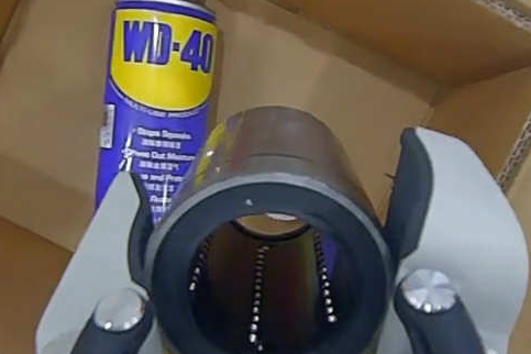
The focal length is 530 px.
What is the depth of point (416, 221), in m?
0.102
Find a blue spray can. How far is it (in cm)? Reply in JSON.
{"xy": [164, 40], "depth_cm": 30.0}
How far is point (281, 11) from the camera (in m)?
0.357
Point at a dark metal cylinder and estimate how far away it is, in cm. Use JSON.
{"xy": [266, 257], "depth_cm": 14.6}
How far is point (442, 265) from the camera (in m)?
0.096
